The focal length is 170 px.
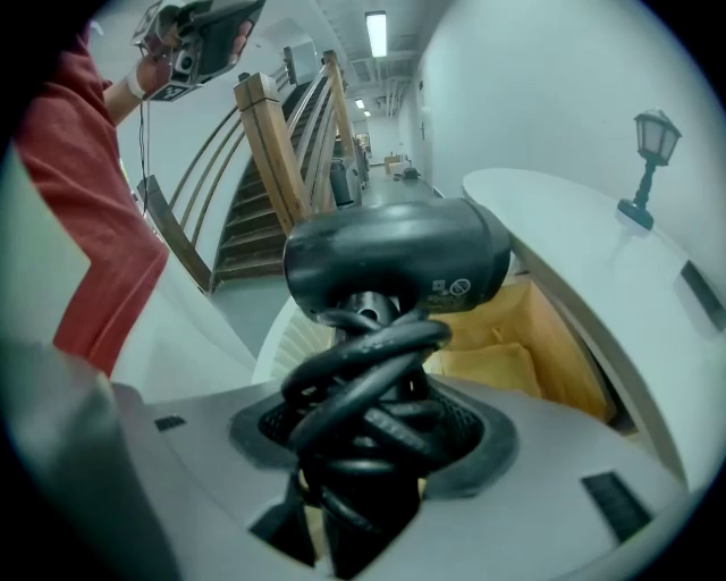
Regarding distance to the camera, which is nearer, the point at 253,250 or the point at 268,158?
the point at 268,158

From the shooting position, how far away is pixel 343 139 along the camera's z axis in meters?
1.837

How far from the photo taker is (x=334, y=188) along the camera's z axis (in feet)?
5.761

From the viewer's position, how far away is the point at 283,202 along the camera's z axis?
0.805 meters

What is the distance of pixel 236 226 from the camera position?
1.484 meters

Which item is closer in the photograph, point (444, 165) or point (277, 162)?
point (277, 162)

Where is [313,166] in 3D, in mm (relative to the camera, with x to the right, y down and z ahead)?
(-402, -937, 1108)

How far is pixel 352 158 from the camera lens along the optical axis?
1807mm

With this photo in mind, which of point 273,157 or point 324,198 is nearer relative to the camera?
point 273,157

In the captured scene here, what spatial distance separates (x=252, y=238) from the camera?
1.401 m

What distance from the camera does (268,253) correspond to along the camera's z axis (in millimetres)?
1401

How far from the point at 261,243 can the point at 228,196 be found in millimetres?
908

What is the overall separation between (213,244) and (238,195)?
26.67 inches

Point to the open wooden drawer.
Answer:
[563,342]

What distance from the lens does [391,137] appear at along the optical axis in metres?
4.313

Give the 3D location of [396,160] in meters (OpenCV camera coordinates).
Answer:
(0.829, -3.533, 4.010)

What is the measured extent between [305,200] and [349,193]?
43.67 inches

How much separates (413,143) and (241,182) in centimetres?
341.1

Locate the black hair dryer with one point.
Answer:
(398,266)
